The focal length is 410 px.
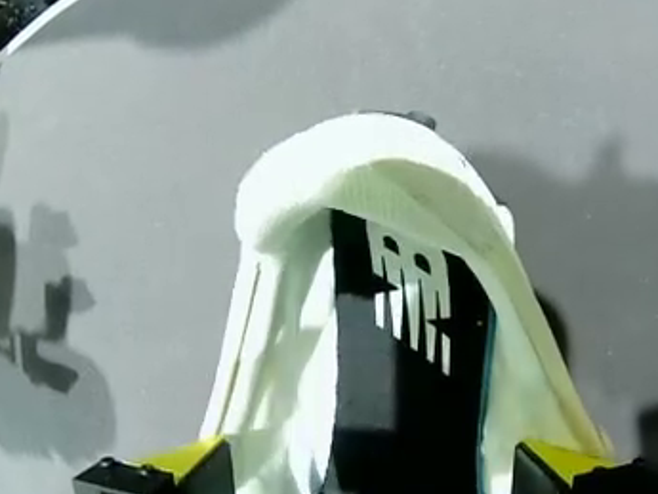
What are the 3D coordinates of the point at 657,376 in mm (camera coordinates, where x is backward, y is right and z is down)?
(-140, 157, 59)

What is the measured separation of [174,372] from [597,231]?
234 millimetres

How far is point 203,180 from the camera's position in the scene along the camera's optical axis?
216 mm

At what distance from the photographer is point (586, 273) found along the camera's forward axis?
0.157 m

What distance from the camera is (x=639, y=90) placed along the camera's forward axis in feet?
0.506

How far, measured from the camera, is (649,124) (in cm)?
15.2

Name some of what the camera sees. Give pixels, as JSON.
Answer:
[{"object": "black insole", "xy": [405, 473]}, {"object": "shoe", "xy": [369, 168]}]

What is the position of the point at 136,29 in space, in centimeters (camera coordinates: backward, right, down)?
(-25.3, -15.3, -17.0)

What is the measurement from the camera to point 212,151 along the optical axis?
8.52 inches

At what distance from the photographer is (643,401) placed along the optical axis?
14.0 cm

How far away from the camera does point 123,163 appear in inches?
9.34

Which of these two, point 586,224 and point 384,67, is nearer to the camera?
point 586,224

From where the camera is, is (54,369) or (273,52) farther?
(54,369)

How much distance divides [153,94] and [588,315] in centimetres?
28.1

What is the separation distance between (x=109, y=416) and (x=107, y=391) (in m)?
0.018

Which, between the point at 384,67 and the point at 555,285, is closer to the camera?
the point at 555,285

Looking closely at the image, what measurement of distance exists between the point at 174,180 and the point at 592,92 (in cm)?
23.0

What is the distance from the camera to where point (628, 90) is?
156 mm
